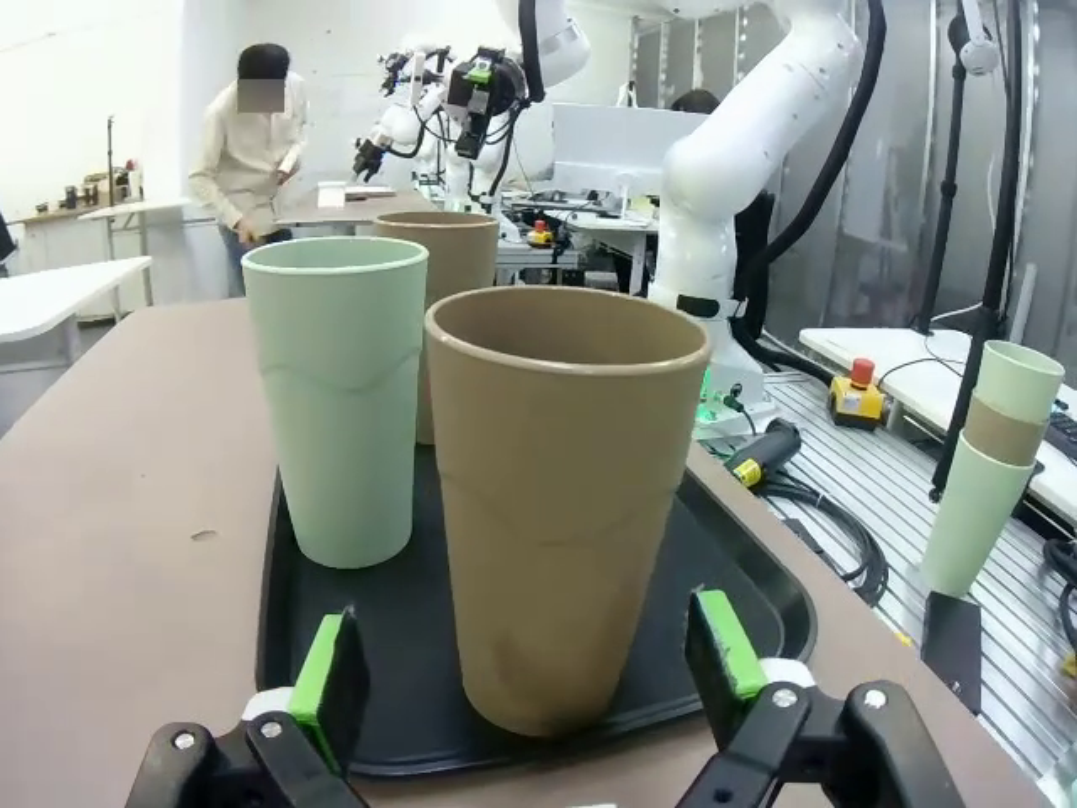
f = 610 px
**So which is further, the tray or the tan cup at (566,388)? Tell me briefly.**
The tray is the more distant one.

**is the tan cup at (566,388) thinner than 5 in across**
yes

**Tell me the distance between the tan cup at (566,388) and the tray at (421,724). Tell me briefly.**
Around 6.3 in, point to point.

